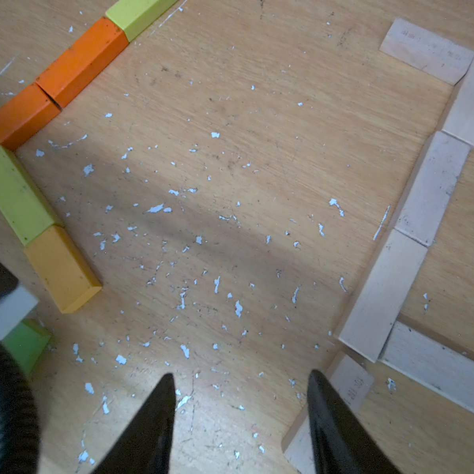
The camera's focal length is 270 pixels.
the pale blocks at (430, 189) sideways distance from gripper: right 0.152 m
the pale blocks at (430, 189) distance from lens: 0.208 m
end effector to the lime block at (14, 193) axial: 0.148 m
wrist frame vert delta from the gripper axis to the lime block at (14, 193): up 0.019 m
